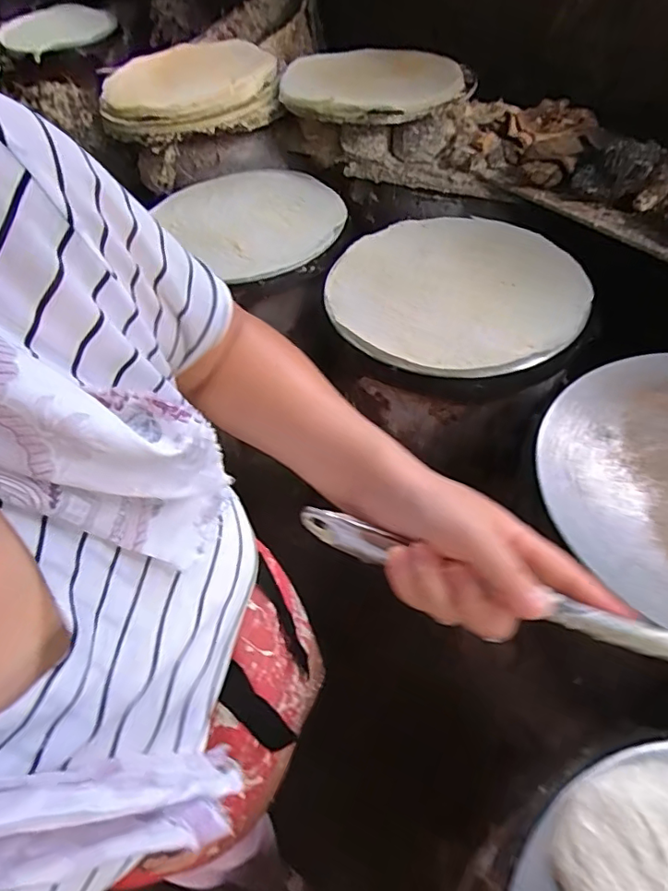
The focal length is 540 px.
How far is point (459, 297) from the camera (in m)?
0.77
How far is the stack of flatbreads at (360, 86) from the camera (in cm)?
107.0
